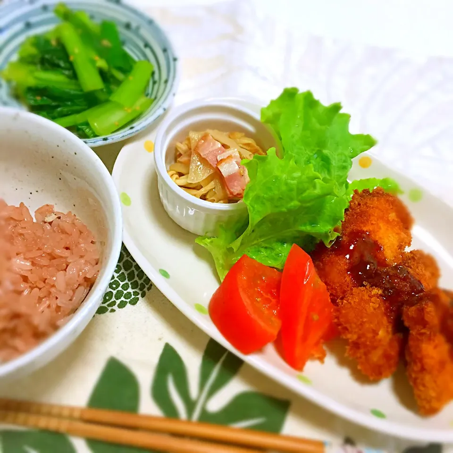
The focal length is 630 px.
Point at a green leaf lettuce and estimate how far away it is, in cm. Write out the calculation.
Location: (292, 184)
Opposite edges: (222, 278), (339, 104)
Size in pixels = sqrt((339 - 222)**2 + (278 - 104)**2) = 210 px
Actual size ~ 10.9 cm
Distance from the camera = focal length * actual size / size in pixels = 630 * 10.9 / 210 = 32.7 cm
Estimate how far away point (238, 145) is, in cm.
34.3
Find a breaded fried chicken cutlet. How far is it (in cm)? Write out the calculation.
Location: (364, 240)
Opposite edges: (325, 284), (400, 200)
Size in pixels = sqrt((400 - 325)**2 + (284 - 200)**2) = 113 px
Actual size ~ 5.8 cm
Distance from the camera = focal length * actual size / size in pixels = 630 * 5.8 / 113 = 32.3 cm
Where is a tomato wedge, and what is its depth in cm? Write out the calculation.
Location: (302, 311)
Opposite edges: (298, 247), (302, 368)
Size in pixels = sqrt((302 - 298)**2 + (368 - 247)**2) = 121 px
Actual size ~ 5.9 cm
Distance from the camera = focal length * actual size / size in pixels = 630 * 5.9 / 121 = 30.7 cm
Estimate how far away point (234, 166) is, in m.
0.33
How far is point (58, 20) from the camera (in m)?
0.41
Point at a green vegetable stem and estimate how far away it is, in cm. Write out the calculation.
Location: (80, 58)
Opposite edges: (62, 23), (95, 89)
Size in pixels = sqrt((95 - 62)**2 + (89 - 23)**2) = 74 px
Actual size ~ 4.6 cm
Distance from the camera = focal length * actual size / size in pixels = 630 * 4.6 / 74 = 39.2 cm
